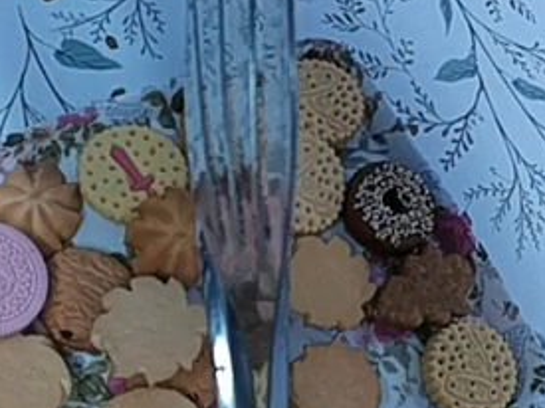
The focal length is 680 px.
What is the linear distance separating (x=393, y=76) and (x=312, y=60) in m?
0.057

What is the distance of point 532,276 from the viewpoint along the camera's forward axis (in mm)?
334

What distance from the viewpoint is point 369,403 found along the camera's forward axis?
26.2 cm

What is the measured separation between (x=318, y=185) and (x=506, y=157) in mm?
130

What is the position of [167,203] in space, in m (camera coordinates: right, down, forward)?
(-0.043, 0.000, 0.273)

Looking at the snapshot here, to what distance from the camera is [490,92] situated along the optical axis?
1.254 ft

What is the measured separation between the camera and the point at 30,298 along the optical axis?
24.0 centimetres

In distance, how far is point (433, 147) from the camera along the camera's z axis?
351 millimetres

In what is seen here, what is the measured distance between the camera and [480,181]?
0.350 meters

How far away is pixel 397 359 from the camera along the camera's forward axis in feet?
0.950

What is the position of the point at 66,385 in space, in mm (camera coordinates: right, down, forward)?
(-74, 65, 230)

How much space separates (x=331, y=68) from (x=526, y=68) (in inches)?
5.85

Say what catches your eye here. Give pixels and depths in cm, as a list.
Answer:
- cookies (149,323): 24.4 cm

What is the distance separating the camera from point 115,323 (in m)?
0.241

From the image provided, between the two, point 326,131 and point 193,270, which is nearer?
point 193,270

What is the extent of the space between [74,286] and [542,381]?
213 mm

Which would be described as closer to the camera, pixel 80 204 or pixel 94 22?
pixel 80 204
